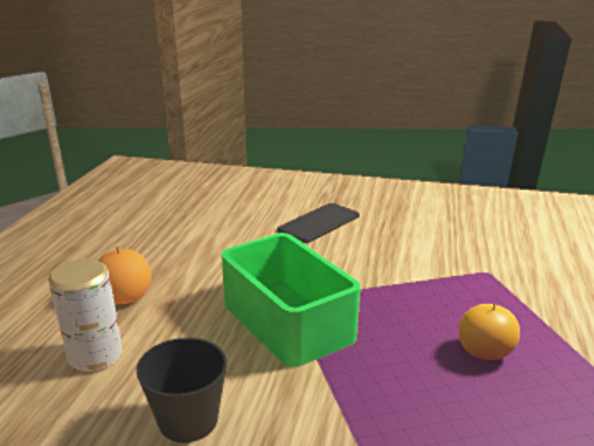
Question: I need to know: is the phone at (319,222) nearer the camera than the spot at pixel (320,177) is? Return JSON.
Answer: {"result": true}

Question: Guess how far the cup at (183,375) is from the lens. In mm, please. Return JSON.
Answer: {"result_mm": 615}

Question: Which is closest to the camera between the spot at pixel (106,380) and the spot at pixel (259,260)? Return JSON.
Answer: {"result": "spot at pixel (106,380)"}

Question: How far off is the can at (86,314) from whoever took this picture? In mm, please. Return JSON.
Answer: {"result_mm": 628}

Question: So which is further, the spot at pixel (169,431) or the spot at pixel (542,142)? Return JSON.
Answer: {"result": "spot at pixel (542,142)"}

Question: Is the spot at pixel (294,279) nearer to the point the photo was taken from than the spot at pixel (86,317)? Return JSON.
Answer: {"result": false}

